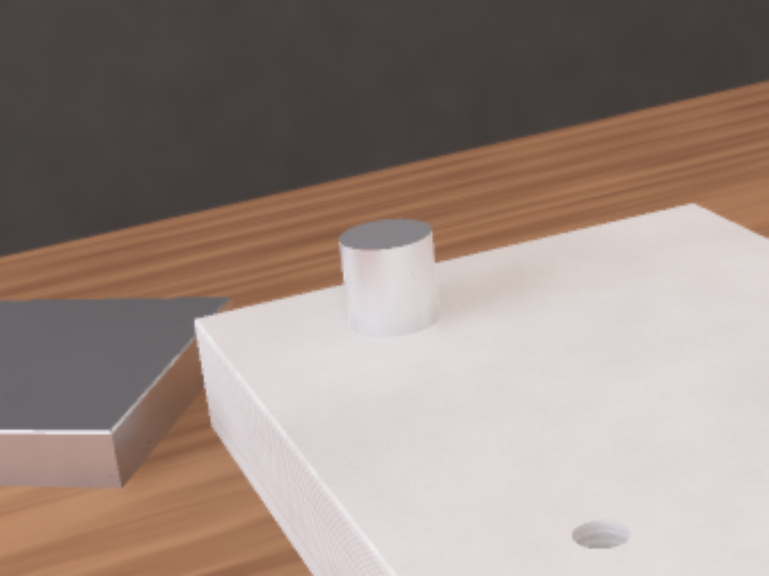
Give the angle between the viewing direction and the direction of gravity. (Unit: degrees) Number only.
70
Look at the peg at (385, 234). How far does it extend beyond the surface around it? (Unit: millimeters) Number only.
18
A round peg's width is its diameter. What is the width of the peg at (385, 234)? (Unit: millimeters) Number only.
18
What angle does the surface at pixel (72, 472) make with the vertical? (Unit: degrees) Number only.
0
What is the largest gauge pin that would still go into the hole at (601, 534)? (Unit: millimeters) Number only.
9
